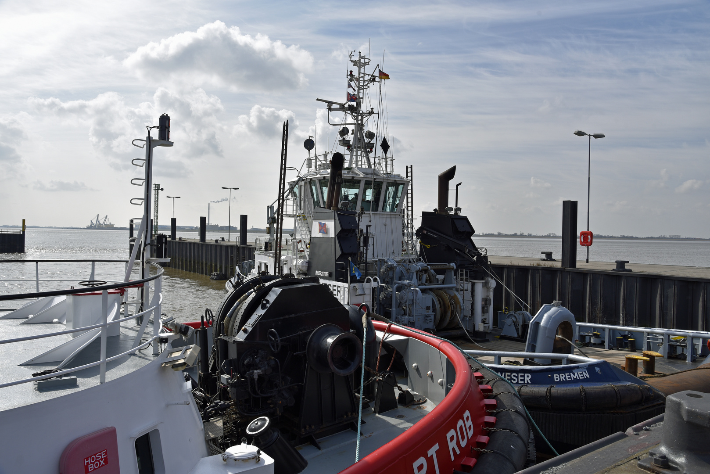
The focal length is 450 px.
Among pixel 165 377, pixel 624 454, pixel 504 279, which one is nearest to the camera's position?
pixel 624 454

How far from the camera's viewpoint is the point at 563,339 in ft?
28.9

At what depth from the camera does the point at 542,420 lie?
6938mm

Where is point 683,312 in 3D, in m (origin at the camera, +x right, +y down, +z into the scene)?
(11.21, 2.58, 15.26)

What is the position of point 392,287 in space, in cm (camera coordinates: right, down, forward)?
(108, 148, 1305)

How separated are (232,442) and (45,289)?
3106cm

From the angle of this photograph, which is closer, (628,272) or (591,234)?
(628,272)

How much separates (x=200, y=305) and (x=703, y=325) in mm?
23649

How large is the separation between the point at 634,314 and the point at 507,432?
550 inches

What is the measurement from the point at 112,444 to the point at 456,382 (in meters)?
3.55

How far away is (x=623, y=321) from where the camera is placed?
16.5 m

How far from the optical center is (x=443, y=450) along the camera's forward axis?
435 cm

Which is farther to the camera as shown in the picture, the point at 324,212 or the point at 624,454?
the point at 324,212

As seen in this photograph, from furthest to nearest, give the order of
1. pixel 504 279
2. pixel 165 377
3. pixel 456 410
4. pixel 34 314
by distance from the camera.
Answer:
pixel 504 279
pixel 34 314
pixel 456 410
pixel 165 377

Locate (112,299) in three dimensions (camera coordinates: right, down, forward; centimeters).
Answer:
(-314, 82, 579)

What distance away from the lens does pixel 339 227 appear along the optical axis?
1240cm

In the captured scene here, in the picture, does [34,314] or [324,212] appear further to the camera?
[324,212]

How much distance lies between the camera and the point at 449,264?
14.6 m

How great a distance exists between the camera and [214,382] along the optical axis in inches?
229

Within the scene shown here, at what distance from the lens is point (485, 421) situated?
17.5ft

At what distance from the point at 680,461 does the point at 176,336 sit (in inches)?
145

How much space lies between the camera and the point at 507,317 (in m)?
14.9

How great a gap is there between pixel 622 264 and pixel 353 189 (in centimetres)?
1149
